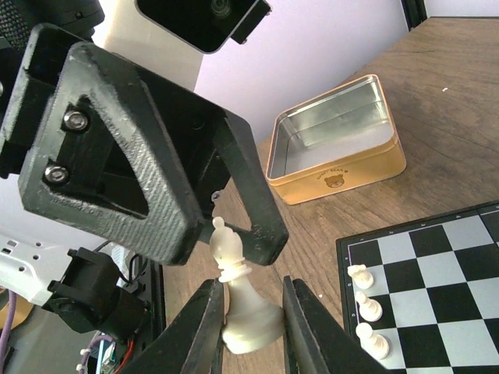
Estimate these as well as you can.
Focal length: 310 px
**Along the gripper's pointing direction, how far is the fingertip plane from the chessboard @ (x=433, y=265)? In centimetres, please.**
15.3 centimetres from the fingertips.

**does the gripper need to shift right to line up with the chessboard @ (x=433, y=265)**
Yes

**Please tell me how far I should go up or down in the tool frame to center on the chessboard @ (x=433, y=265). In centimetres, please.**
Go 11.2 centimetres down.

